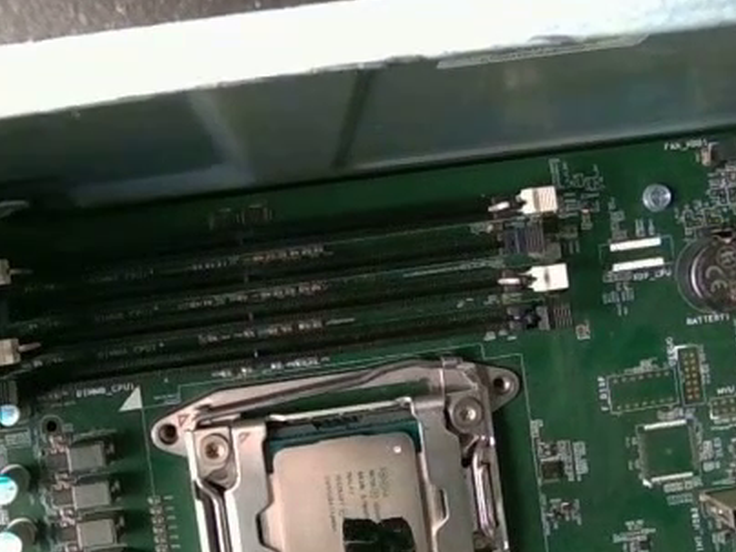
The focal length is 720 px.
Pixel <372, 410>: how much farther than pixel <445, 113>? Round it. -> 6 cm
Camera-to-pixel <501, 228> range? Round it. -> 20 cm
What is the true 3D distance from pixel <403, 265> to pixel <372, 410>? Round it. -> 4 cm
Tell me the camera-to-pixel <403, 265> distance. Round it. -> 20 cm
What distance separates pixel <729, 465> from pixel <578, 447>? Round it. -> 5 cm
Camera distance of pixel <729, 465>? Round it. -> 21 cm
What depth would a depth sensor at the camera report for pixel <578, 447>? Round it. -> 21 cm
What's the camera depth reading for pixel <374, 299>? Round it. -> 20 cm
